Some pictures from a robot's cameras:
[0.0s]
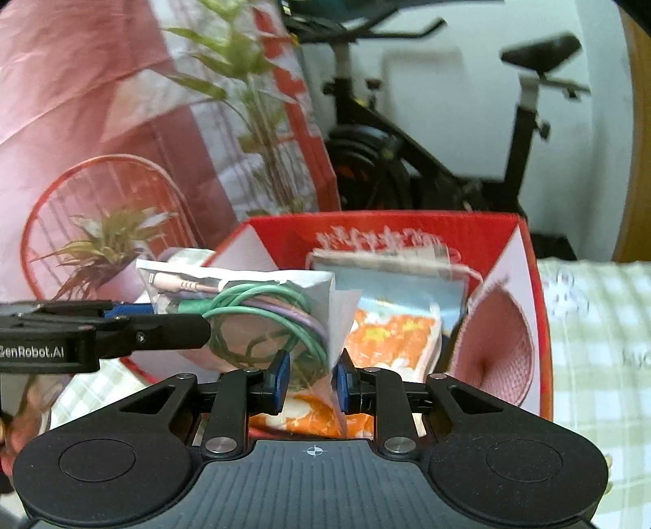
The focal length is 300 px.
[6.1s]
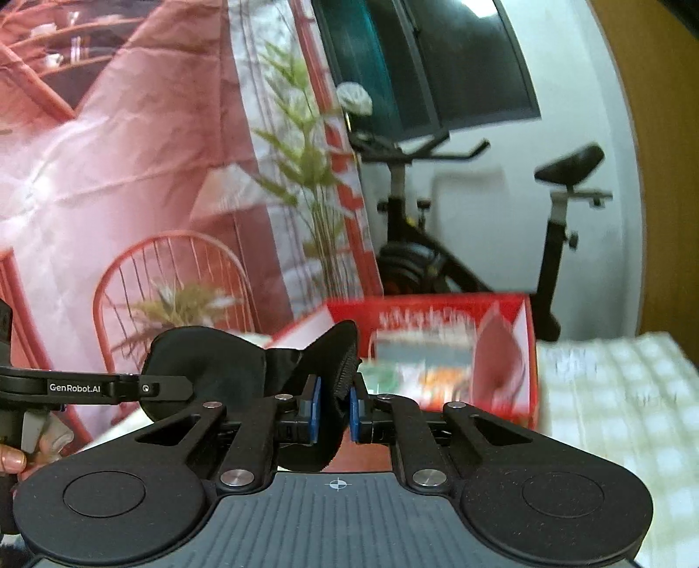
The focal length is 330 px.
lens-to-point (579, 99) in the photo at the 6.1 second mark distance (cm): 73.3
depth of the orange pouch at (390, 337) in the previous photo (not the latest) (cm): 22.6
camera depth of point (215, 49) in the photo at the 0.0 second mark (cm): 56.4
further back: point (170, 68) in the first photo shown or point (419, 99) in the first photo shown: point (419, 99) in the first photo shown
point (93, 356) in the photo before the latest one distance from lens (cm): 9.8
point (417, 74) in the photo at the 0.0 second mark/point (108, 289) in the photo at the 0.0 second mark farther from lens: point (417, 74) in the photo at the 0.0 second mark
